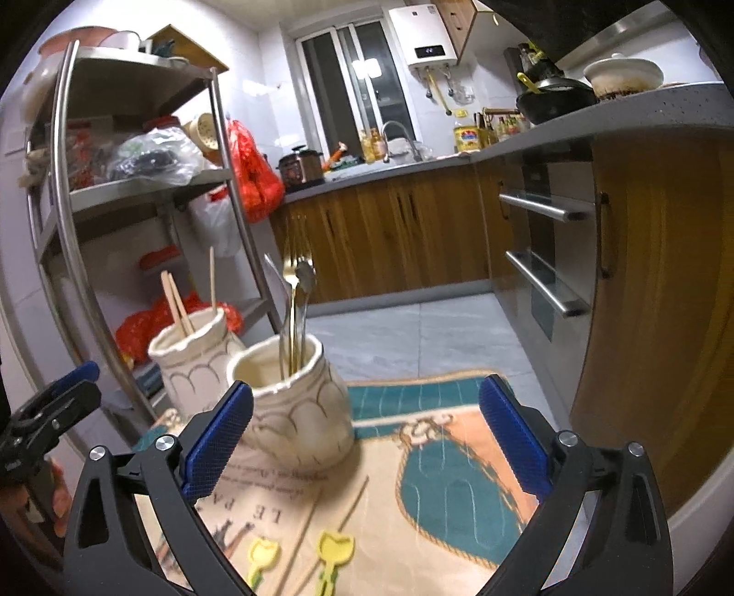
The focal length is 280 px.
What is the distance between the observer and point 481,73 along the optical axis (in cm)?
123.9

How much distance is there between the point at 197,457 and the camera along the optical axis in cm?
6.1

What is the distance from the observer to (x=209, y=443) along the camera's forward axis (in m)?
0.070

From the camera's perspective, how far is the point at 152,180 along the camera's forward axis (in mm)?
431

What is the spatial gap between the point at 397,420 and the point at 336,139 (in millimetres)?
2205

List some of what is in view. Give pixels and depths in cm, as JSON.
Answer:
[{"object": "steel shelf rack", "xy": [138, 193], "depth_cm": 40.3}, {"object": "smaller jar", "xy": [298, 404], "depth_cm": 17.9}, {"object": "printed mat", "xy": [413, 463], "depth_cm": 19.6}, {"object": "spoon", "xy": [305, 277], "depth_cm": 23.0}]

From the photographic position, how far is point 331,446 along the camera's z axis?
19.8 centimetres

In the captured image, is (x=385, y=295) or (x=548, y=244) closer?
(x=548, y=244)

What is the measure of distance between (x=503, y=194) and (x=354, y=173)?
131.4 cm

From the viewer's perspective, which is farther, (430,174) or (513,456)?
(430,174)

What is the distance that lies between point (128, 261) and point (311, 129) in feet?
5.543

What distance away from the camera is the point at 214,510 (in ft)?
0.557

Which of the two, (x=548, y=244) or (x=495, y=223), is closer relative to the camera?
(x=548, y=244)

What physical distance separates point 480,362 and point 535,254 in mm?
499

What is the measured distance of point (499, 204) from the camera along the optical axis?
3.332 feet

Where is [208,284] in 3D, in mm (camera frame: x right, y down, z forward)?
(-668, -79, 1049)

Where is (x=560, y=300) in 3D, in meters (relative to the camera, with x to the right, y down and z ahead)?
(0.442, -0.005, 0.540)

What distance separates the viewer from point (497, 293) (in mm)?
1423
